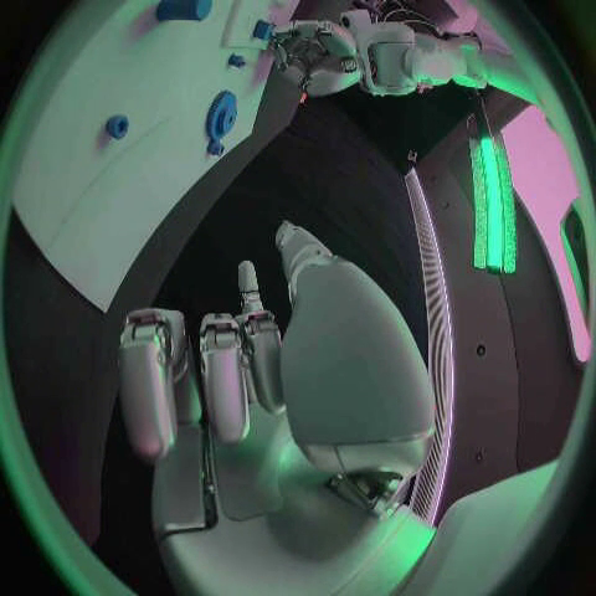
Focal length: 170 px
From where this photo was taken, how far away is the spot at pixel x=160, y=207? around 0.161 metres
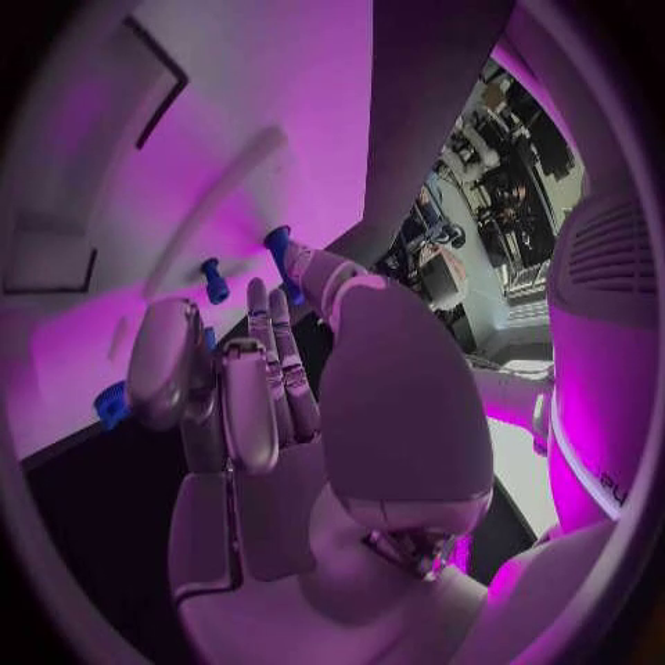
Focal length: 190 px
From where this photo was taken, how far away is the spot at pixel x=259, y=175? around 0.073 metres
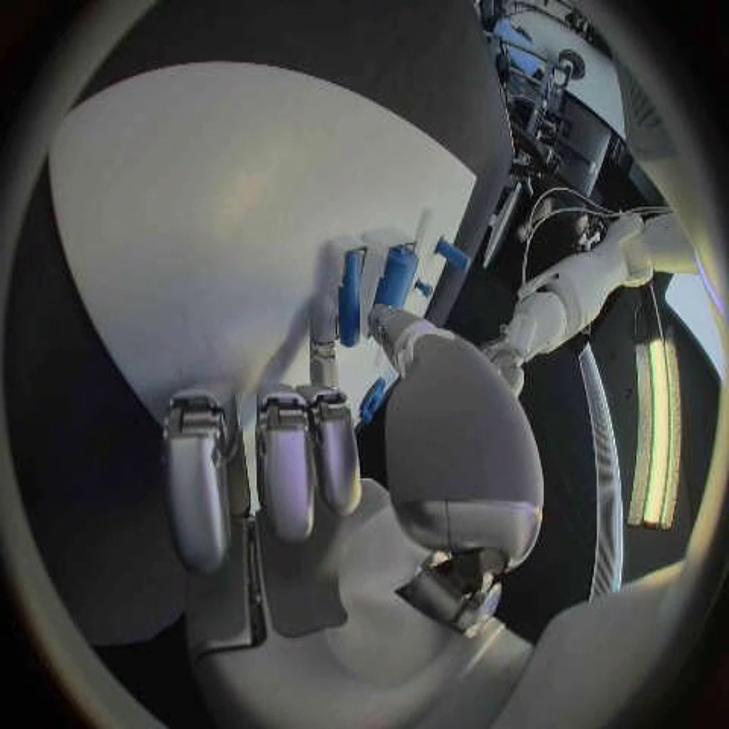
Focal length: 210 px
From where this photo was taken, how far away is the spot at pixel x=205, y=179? around 0.047 metres
